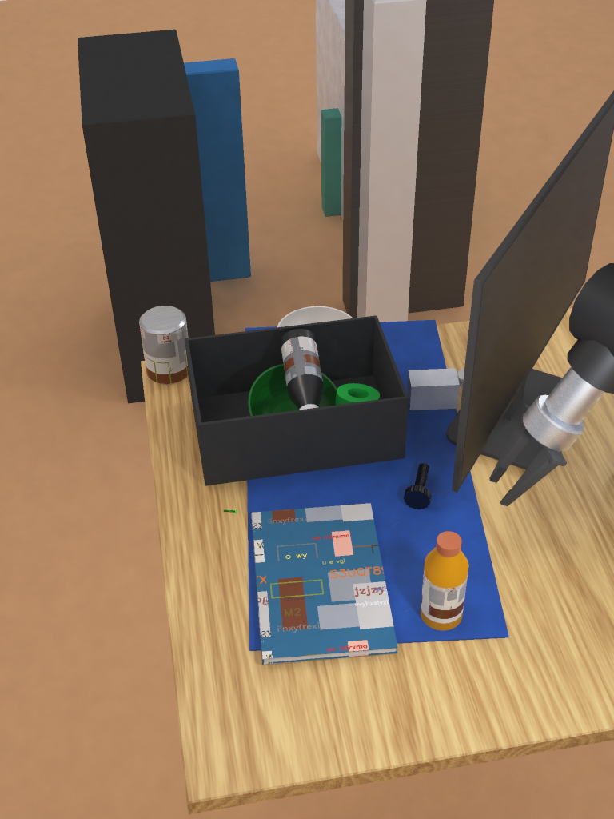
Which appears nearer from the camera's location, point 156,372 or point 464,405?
point 464,405

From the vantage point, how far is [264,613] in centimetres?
139.1

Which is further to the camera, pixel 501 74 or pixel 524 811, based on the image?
pixel 501 74

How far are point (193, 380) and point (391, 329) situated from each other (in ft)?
1.402

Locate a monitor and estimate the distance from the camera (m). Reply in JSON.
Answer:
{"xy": [528, 301], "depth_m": 1.472}

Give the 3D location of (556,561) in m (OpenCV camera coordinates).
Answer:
(0.339, 0.206, 1.469)

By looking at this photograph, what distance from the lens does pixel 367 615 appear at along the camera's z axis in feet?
4.551

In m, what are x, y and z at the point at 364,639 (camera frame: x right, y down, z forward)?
(0.073, 0.289, 1.359)

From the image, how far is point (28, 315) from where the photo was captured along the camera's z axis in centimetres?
345.0

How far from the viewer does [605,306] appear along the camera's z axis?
108.7cm

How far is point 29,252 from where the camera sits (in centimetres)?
372.3

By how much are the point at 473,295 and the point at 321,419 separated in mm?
373

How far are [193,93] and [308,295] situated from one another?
0.744 meters

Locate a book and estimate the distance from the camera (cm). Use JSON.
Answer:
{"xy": [320, 585], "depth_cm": 142.5}

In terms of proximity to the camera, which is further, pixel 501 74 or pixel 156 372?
pixel 501 74

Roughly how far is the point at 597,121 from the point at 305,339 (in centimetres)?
51.5

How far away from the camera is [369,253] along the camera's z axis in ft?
9.715

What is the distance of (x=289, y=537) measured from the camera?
148.8cm

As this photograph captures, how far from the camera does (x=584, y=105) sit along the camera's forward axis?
4490 mm
